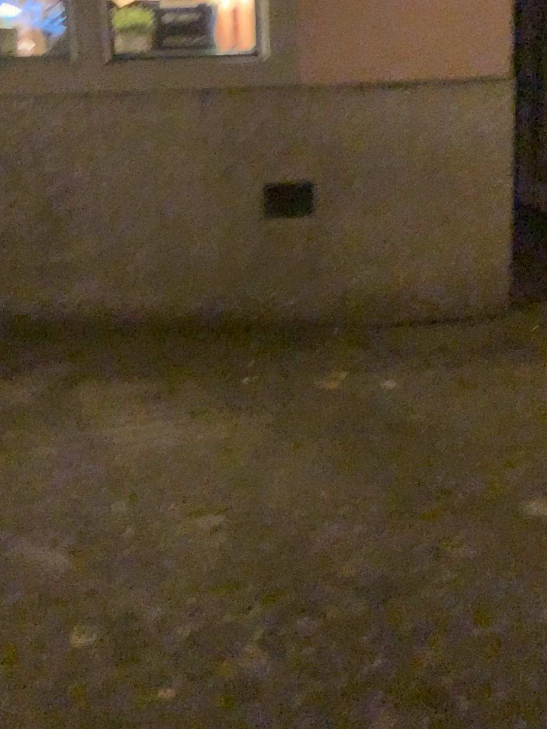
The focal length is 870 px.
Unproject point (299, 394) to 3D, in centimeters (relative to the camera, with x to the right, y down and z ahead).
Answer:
(12, 14, 406)

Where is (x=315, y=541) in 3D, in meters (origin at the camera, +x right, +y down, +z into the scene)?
(0.13, 0.55, 2.76)

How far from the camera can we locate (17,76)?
14.8 feet

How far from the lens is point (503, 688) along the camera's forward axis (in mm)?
2150

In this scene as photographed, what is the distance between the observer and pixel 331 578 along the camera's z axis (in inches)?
101

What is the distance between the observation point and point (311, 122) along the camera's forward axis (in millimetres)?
4894

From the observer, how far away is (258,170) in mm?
4890

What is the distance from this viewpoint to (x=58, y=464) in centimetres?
324

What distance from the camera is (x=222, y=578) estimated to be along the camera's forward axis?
2564mm

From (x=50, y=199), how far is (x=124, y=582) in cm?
274

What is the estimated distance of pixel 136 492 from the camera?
9.97 ft

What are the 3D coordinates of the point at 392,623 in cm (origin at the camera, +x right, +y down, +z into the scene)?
(32, 69, 238)

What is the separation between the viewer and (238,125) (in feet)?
15.7

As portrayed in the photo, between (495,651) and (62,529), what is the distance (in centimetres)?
135

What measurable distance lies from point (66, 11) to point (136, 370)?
1.99 meters

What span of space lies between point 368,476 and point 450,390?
1110 millimetres

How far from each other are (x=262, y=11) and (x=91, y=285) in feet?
5.95

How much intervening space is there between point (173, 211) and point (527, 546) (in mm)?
2850
